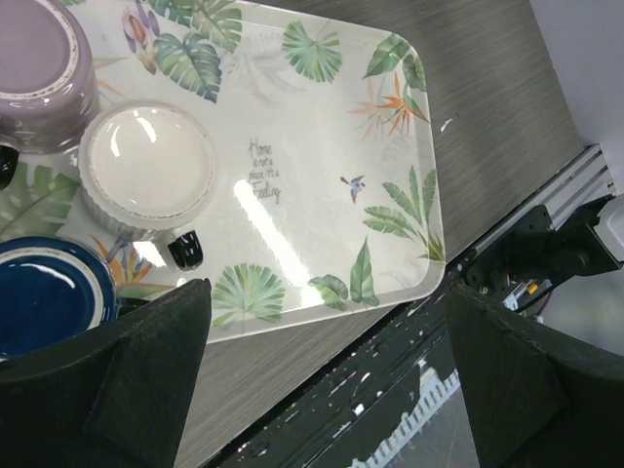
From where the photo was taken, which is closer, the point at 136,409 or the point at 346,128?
the point at 136,409

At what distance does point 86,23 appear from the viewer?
34.8cm

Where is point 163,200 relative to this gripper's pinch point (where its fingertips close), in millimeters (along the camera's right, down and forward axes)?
(-99, -40, 121)

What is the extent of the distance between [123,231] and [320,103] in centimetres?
23.0

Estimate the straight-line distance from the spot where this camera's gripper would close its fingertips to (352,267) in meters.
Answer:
0.299

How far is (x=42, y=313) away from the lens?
9.81 inches

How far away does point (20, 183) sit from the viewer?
1.047 feet

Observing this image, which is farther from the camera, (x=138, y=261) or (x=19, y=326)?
(x=138, y=261)

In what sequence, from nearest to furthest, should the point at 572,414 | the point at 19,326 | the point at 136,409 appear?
the point at 572,414
the point at 136,409
the point at 19,326

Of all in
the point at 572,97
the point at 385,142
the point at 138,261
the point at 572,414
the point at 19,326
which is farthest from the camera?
the point at 572,97

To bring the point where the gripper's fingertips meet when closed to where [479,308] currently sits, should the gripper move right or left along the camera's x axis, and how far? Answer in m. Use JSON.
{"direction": "right", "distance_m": 0.040}

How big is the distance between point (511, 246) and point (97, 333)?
0.545 m

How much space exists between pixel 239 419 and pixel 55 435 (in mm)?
346

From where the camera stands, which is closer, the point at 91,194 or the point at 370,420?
the point at 91,194

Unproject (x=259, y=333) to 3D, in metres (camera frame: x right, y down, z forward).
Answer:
(-0.048, 0.094, 0.400)

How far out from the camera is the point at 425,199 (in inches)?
19.61

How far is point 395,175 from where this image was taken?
48.3 cm

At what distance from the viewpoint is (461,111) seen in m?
0.548

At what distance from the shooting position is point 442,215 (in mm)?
518

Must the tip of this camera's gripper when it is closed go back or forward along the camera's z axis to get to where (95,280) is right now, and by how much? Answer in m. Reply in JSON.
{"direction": "forward", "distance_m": 0.110}

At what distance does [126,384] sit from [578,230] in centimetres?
48.5

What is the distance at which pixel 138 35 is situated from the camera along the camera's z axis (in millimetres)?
365

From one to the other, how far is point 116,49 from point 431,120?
354 millimetres

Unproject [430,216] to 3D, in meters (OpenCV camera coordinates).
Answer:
(0.142, -0.020, 0.496)

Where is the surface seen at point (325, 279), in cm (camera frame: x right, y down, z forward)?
(1.4, 4.6, 42.9)

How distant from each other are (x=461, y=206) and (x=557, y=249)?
4.85 inches

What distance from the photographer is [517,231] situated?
0.564 meters
